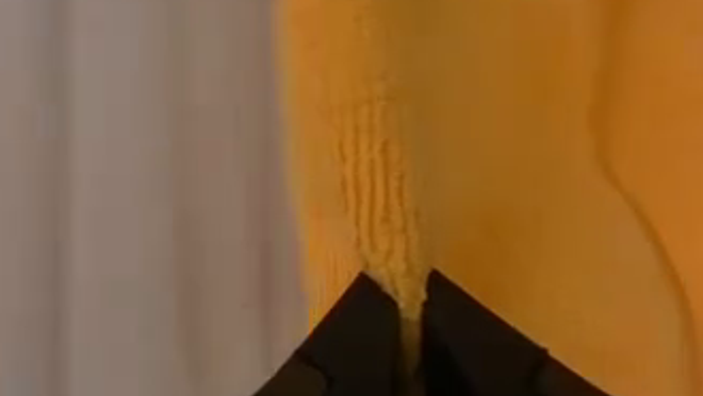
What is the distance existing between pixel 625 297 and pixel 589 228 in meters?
0.019

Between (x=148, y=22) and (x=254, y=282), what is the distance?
76mm

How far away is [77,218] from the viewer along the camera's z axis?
7.18 inches

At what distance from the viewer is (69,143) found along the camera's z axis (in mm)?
183

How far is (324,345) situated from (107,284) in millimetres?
122

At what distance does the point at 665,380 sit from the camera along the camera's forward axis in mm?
172

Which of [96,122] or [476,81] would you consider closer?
[476,81]

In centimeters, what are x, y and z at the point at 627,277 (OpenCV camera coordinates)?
(6.9, 2.0, 17.3)

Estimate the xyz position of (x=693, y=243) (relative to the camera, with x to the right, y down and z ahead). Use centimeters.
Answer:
(8.8, 1.2, 17.7)

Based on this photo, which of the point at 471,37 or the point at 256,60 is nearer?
the point at 471,37

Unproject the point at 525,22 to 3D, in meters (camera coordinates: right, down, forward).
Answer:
(0.043, -0.043, 0.170)

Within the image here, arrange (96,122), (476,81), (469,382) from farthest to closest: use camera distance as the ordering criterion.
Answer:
(96,122) > (476,81) > (469,382)

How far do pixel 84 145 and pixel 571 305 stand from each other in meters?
0.132

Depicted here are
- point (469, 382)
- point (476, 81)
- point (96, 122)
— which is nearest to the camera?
point (469, 382)

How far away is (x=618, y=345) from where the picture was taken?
0.557 feet

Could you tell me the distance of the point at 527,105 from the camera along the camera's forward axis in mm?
169

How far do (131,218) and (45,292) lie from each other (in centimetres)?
3.0

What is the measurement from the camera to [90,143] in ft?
0.603

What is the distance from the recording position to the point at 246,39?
0.612ft

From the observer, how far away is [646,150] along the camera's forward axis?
0.581 feet

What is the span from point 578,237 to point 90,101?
13.2 centimetres

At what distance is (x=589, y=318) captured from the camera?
0.169m
